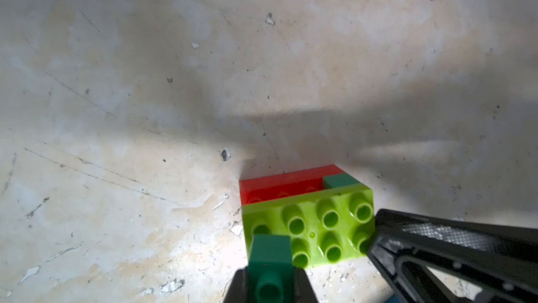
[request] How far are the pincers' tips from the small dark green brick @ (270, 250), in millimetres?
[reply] 13 millimetres
